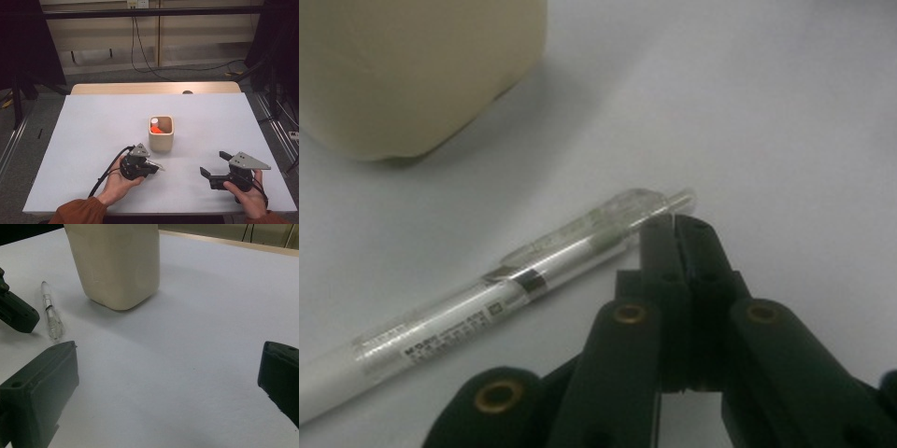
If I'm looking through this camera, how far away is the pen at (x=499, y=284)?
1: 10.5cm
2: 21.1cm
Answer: 1
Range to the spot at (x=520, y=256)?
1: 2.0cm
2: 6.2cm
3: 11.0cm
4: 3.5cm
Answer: 3
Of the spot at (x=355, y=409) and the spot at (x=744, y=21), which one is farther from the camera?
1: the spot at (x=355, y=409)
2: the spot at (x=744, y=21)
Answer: 2
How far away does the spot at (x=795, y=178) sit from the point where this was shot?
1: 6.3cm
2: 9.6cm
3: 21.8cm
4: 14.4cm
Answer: 4
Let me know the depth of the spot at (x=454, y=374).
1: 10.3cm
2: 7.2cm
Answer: 1
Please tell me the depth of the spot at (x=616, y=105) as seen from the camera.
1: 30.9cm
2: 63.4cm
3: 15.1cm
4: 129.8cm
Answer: 3
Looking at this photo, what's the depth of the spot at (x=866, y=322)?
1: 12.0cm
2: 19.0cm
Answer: 1
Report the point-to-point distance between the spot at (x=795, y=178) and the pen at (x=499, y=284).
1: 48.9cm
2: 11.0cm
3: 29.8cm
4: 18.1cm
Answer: 2
